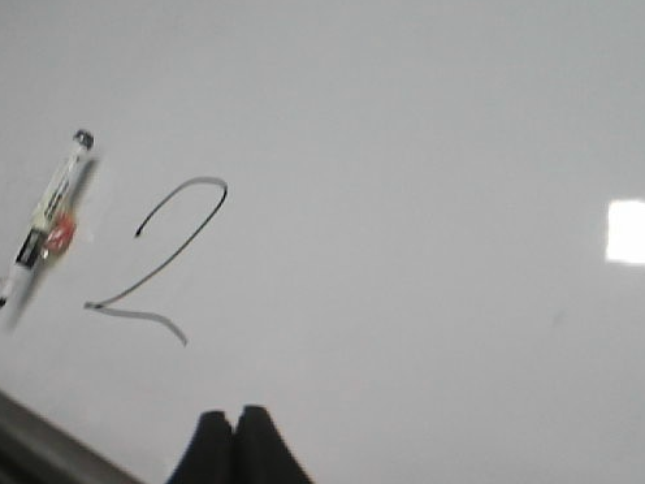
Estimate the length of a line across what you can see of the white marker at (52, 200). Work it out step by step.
Real size ≈ 14.1 cm
Endpoints: (3, 306), (85, 131)
Apparent size = √((85 − 3)² + (306 − 131)²) = 193 px
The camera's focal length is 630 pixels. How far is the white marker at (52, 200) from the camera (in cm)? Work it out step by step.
Depth = focal length × real size / apparent size = 630 × 14.1 / 193 = 46.0 cm
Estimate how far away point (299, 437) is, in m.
0.313
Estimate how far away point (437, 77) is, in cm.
36.0
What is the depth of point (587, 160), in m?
0.298
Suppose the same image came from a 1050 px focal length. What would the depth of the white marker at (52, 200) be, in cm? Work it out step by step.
Depth = focal length × real size / apparent size = 1050 × 14.1 / 193 = 76.7 cm
